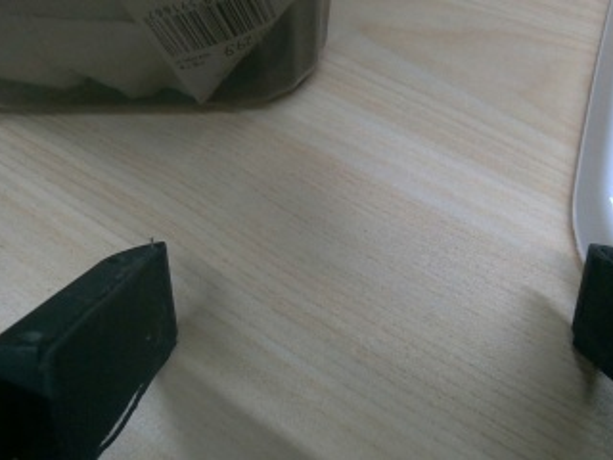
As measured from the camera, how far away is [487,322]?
95 mm

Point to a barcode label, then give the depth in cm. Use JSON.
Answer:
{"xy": [209, 25], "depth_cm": 9.7}

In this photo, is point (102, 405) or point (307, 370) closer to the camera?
point (102, 405)

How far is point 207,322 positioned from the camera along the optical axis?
0.327ft

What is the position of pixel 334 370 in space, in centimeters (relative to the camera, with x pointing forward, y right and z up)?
(9.3, 0.6, -3.1)

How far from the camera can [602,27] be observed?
0.136m

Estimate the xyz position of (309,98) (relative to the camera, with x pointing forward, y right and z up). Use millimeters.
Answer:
(129, 1, 41)

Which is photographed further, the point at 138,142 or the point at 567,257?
the point at 138,142

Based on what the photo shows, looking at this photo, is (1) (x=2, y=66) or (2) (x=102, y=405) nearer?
(2) (x=102, y=405)

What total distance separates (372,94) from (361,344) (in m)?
0.076

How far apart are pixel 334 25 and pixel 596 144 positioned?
0.092m

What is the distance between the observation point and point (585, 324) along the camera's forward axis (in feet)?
0.261

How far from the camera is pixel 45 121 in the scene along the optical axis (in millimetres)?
131

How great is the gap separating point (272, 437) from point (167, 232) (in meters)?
0.057

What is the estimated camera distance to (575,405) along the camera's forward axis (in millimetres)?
86

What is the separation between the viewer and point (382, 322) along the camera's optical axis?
9.7cm

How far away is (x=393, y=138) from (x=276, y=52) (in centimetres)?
4.0

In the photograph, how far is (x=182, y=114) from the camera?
0.129 m
